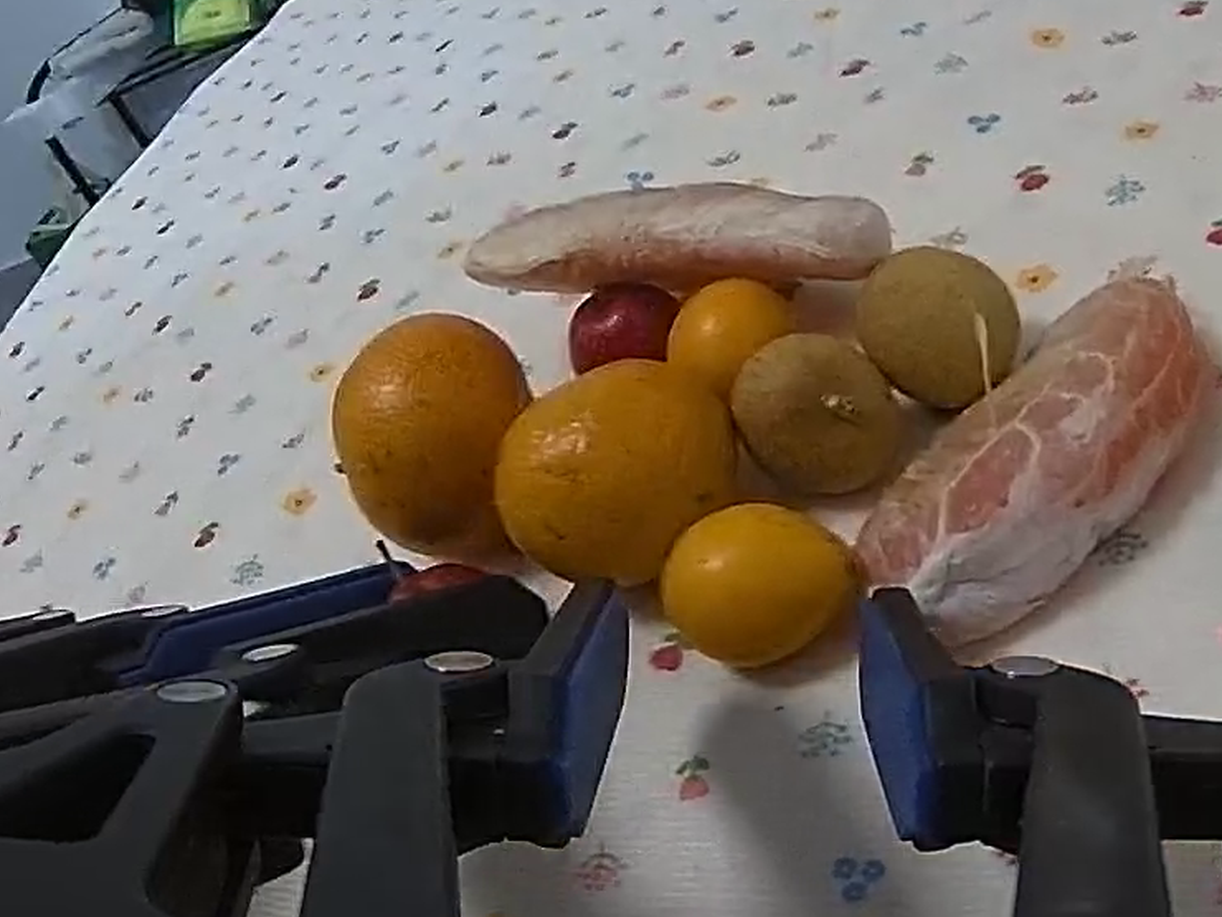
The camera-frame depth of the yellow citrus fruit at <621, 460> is 19cm.
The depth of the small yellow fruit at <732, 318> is 22cm.
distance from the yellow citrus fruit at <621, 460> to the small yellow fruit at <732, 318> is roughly 4cm
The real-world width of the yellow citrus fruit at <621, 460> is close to 4cm.
